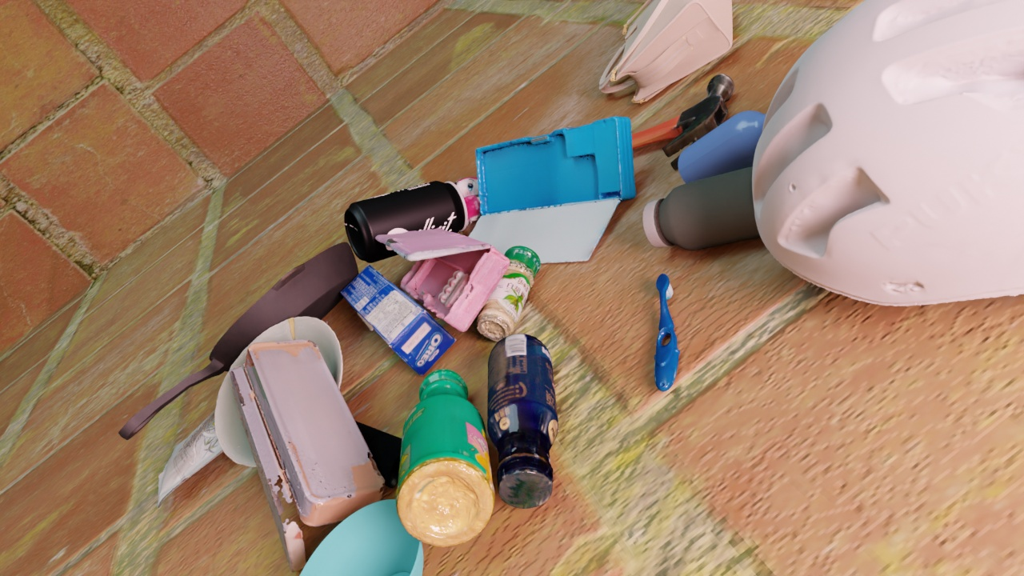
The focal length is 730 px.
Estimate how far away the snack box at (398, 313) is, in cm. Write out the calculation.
Endpoints: (353, 278), (439, 358)
Actual span ≈ 13.8 cm
Apparent span = sqrt((439 - 353)^2 + (358 - 278)^2) = 117 px
Distance = focal length * actual span / apparent span = 730 * 13.8 / 117 = 86.1 cm
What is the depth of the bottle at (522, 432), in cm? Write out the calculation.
Endpoints: (522, 334), (522, 508)
Actual span ≈ 13.8 cm
Apparent span = 508 - 334 = 174 px
Distance = focal length * actual span / apparent span = 730 * 13.8 / 174 = 57.9 cm
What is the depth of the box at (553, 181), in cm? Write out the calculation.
Endpoints: (479, 189), (635, 189)
Actual span ≈ 18.5 cm
Apparent span = 635 - 479 = 156 px
Distance = focal length * actual span / apparent span = 730 * 18.5 / 156 = 86.6 cm
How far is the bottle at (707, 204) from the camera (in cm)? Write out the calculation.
Endpoints: (643, 226), (753, 202)
Actual span ≈ 9.8 cm
Apparent span = sqrt((753 - 643)^2 + (226 - 202)^2) = 113 px
Distance = focal length * actual span / apparent span = 730 * 9.8 / 113 = 63.3 cm
